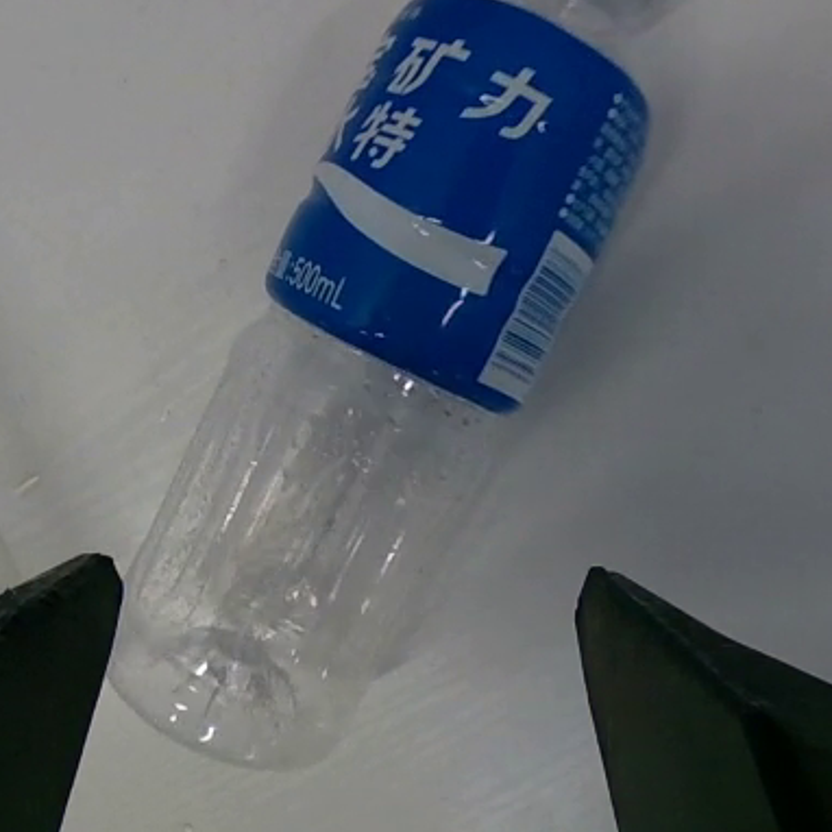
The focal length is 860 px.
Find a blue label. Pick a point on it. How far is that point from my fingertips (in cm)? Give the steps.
Where the fingertips would meet: at (344, 578), depth ≈ 14.9 cm
Blue label: at (478, 168), depth ≈ 15.3 cm
Ahead = object depth - fingertip depth = 15.3 - 14.9 = 0.4 cm
Right of the fingertips ≈ 2.4 cm
Down from the fingertips ≈ -7.3 cm
Total distance = √(ahead² + right² + down²) = √(0.4² + 2.4² + (-7.3)²) = 7.7 cm
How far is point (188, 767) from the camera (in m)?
0.252
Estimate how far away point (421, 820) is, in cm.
24.3
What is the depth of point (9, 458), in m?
0.244
